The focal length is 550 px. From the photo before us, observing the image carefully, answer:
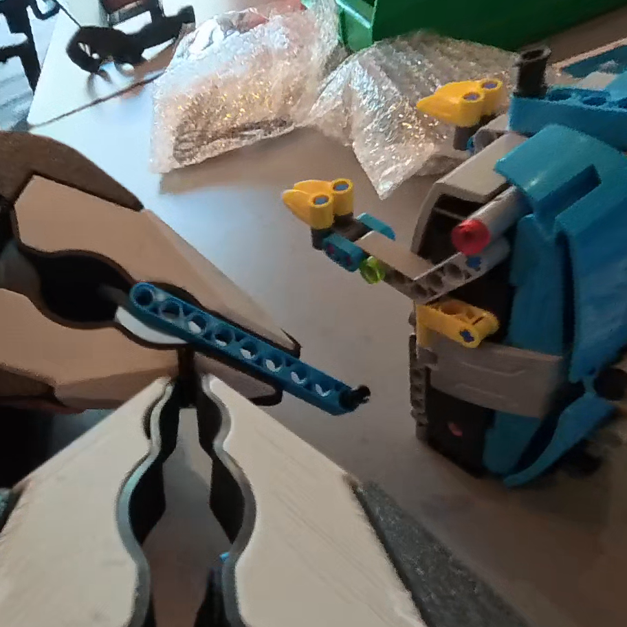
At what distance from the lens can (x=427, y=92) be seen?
359mm

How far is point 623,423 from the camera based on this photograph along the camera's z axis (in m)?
0.181

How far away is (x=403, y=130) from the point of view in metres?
0.349

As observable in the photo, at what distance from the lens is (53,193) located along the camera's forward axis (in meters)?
0.174

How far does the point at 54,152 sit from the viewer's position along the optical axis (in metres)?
0.181

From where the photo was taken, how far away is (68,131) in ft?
1.928

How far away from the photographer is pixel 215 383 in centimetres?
12.4

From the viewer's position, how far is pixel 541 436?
0.612 feet

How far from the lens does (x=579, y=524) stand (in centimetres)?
19.7
